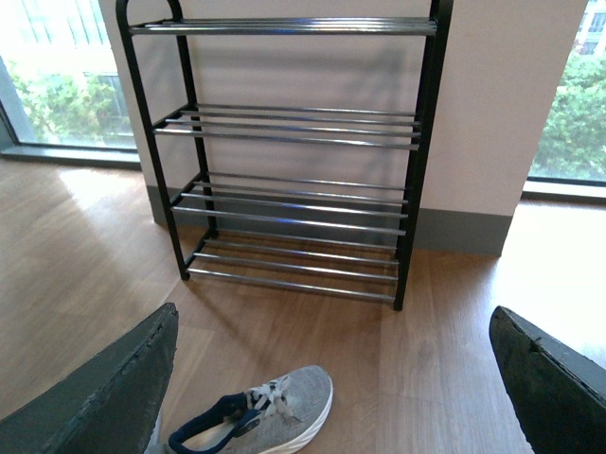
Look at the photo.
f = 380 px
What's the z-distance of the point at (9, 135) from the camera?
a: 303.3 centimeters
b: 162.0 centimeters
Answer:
b
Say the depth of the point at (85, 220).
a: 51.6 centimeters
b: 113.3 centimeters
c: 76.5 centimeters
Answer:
b
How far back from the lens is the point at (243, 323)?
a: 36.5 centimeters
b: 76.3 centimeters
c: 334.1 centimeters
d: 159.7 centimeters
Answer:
b
